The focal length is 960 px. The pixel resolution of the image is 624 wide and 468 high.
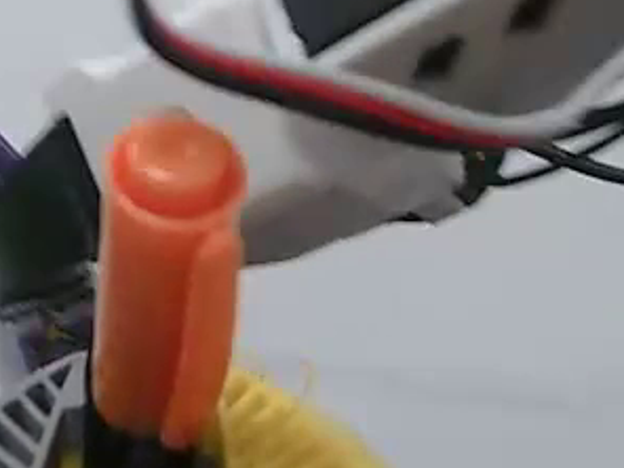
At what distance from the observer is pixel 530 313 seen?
699mm

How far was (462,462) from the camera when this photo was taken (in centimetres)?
72.0

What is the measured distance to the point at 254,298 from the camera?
2.706 ft

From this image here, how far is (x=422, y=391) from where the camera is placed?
2.424 feet

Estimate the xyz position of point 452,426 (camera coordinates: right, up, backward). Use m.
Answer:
(0.097, -0.135, -0.725)

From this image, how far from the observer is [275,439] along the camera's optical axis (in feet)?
0.369

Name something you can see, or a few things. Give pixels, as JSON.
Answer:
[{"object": "pen", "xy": [167, 300]}]

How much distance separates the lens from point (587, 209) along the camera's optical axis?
68.0 cm

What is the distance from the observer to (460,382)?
72.2 cm

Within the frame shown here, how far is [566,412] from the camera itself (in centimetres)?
68.1
